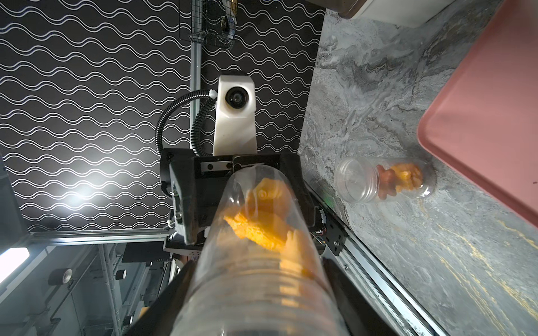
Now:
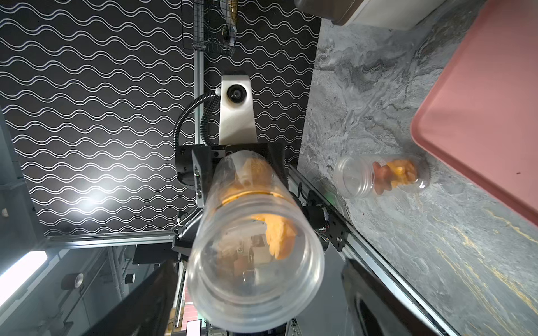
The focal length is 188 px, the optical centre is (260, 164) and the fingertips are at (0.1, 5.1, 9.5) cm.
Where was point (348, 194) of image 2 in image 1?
[351, 198]
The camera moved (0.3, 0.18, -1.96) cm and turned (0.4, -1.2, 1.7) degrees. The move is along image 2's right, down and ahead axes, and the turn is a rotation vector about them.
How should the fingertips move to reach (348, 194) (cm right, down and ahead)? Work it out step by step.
Same point in image 1: (351, 198)
Lens distortion: small
Corrected for the turn = (351, 198) rotated by (-0.4, 1.2, -1.7) degrees = (357, 197)
Shift in x = 357 - 348 = 9 px, too small to triangulate
Estimated depth ≈ 29.3 cm
Right of the camera ≈ 13.8 cm
Down from the camera ≈ 4.3 cm
From the fingertips = (right, down, depth) - fingertips = (13.8, 4.3, 29.3) - (0.1, 5.1, 9.5) = (13.7, -0.8, 19.8) cm
If I closed now, would that point be between the fingertips? no
